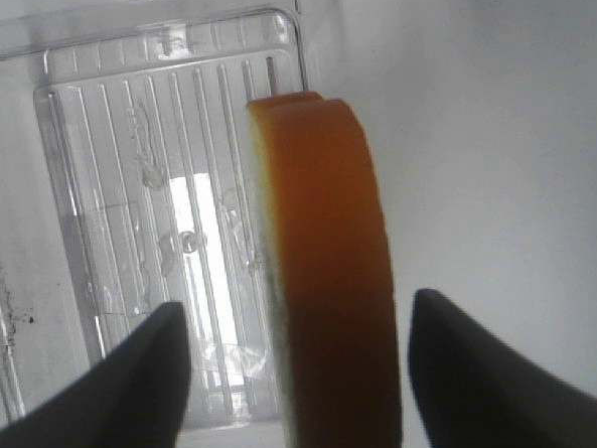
At what distance from the camera does pixel 173,162 appear in m? Just the number. 0.228
Find the thick bread slice. Give the pixel, then the depth in m. Write "n/a" for anything that's not in the picture. 330,281, 0.088 m
